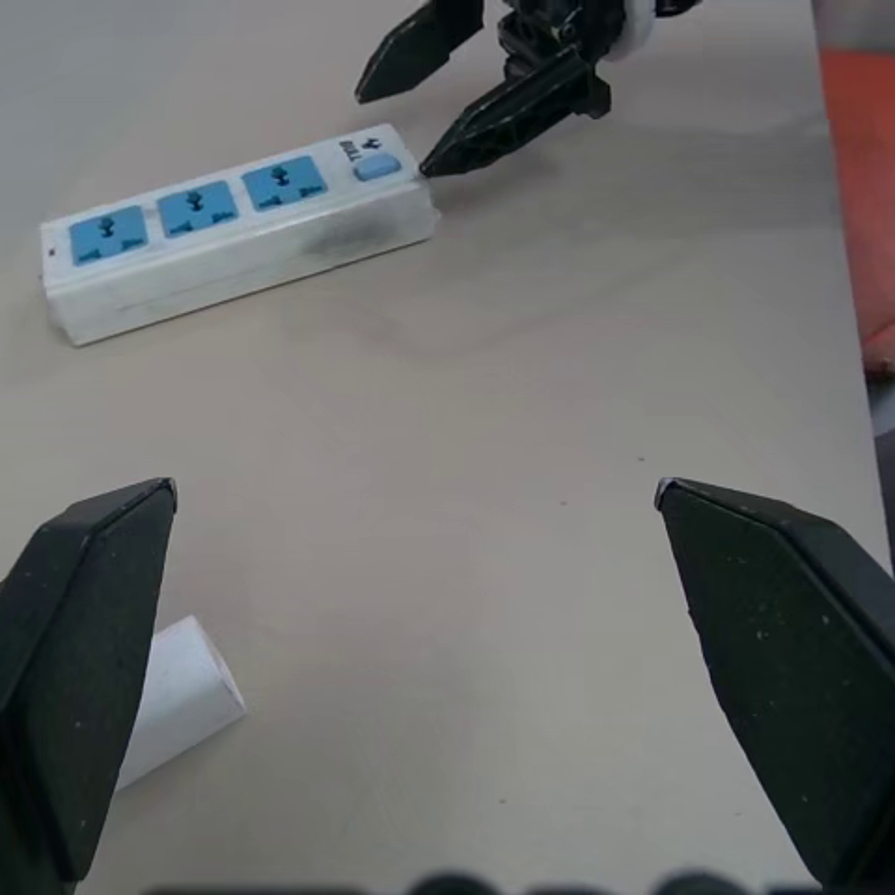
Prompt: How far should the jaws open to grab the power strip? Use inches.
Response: 2.2

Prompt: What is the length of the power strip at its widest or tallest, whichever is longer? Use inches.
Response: 6.7

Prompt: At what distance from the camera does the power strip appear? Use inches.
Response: 12.4

